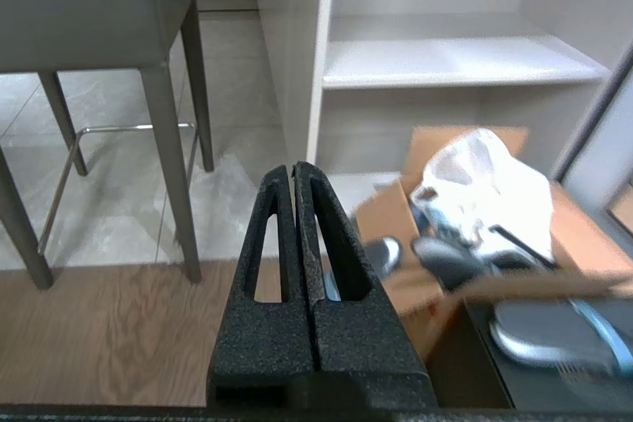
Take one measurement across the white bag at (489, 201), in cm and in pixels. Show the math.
Actual size ≈ 27.6 cm
Opposite edges: (435, 155), (552, 256)
Apparent size = √((552 − 435)² + (256 − 155)²) = 155 px
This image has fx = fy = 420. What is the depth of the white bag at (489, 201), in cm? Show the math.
Distance = focal length × actual size / apparent size = 420 × 27.6 / 155 = 74.8 cm
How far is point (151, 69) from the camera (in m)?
0.626
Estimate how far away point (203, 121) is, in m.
1.132
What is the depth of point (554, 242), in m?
0.762
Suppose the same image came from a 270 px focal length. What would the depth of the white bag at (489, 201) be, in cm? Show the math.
Distance = focal length × actual size / apparent size = 270 × 27.6 / 155 = 48.1 cm
